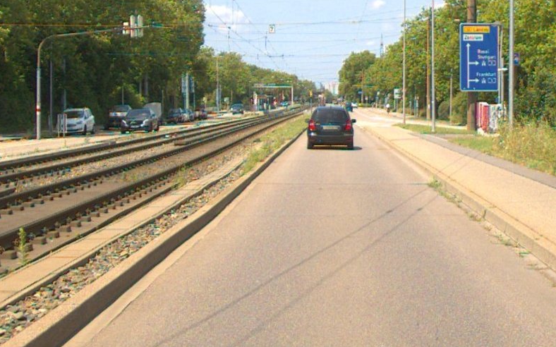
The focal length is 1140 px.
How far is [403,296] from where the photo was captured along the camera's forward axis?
9.64 metres

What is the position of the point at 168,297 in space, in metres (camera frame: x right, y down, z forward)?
(-0.90, 0.97, 9.52)

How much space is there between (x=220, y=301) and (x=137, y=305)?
0.69m

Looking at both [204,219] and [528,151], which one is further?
[528,151]

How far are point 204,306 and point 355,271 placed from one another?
7.48 ft

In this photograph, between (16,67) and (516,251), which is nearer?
(516,251)

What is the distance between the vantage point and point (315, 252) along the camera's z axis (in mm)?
12529

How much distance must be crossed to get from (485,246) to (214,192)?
24.7 ft

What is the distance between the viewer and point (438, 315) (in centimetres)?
868

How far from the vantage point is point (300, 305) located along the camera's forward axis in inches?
365

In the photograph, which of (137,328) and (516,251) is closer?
(137,328)

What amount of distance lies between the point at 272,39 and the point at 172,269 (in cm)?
5022

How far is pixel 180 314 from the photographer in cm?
882

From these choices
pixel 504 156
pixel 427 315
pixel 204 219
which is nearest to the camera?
pixel 427 315

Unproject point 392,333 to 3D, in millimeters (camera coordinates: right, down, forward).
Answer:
(820, 1082, 8130)

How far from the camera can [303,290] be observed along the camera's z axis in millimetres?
9888

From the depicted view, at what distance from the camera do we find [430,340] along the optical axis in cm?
781

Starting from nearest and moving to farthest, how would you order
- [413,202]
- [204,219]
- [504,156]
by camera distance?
1. [204,219]
2. [413,202]
3. [504,156]

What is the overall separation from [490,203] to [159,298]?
336 inches

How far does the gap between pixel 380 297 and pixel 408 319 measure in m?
1.03

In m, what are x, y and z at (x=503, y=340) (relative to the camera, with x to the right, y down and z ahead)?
(1.55, 1.09, 7.81)

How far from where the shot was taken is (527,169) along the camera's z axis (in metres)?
24.0

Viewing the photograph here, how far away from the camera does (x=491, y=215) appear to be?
650 inches
